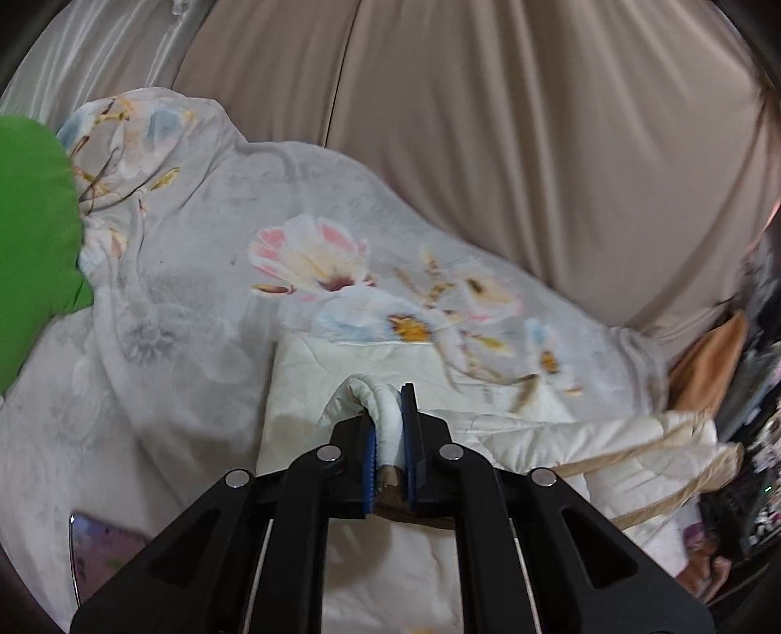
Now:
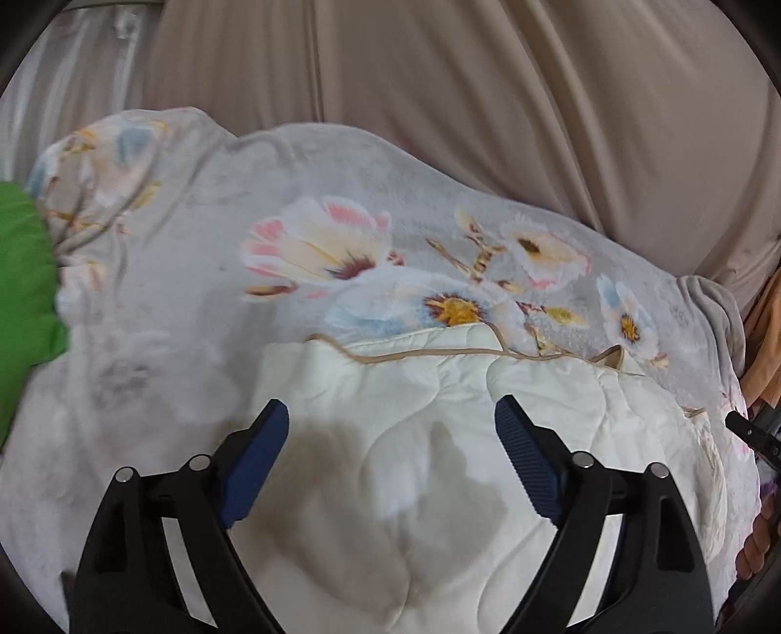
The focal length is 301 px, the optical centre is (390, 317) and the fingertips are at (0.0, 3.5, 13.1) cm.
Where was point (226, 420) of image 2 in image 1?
[243, 383]
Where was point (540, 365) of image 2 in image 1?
[467, 374]
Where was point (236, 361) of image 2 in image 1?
[249, 339]
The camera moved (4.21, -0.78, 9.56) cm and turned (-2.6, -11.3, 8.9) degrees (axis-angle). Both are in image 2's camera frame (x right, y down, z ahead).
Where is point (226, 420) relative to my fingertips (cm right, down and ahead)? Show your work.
In image 1: (243, 383)
Lens distortion: too large to triangulate
Depth: about 18.3 cm
Right of the camera: about -11.7 cm
Down from the camera: about 7.4 cm
Offset = (right, down, depth) - fingertips = (-11.7, 7.4, 18.3) - (0.0, 3.5, 13.1) = (-11.7, 3.9, 5.2) cm
Is that point where the fingertips would close? no
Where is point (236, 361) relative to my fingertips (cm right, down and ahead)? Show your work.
In image 1: (249, 339)
Lens distortion: large, but it has little effect on this depth
With the camera's turn undone = (249, 339) rotated by (2.6, 11.3, -8.9) degrees = (320, 340)
Disparity in x = 320 - 236 = 84 px
Pixels from centre = 320 - 390 = -70 px
Depth = (focal length * move right - pixels from centre * move ahead) / disparity = (301 * 4.21 - (-70) * 9.56) / 84 = (1267.21 - (-669.2)) / 84 = 1936.41 / 84 = 23.1 cm
Right of the camera: about -13.2 cm
Down from the camera: about 3.7 cm
Offset = (right, down, depth) - fingertips = (-13.2, 3.7, 23.1) - (0.0, 3.5, 13.1) = (-13.2, 0.2, 10.0) cm
Is that point where the fingertips would close? no
